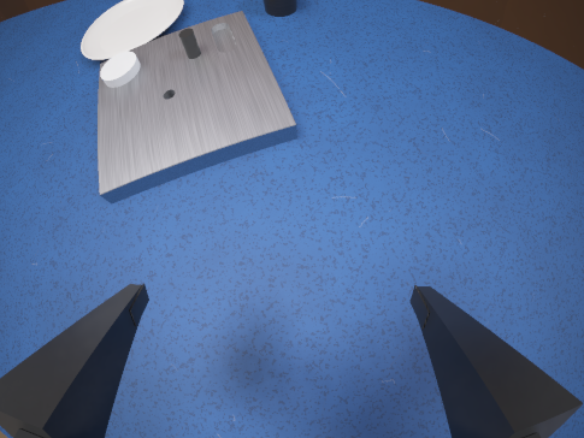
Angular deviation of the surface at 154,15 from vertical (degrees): 90°
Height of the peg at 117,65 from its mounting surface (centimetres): 1.1 cm
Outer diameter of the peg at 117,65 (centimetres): 4.0 cm
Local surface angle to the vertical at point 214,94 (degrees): 90°
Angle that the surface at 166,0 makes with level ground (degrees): 25°
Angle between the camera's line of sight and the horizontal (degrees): 71°
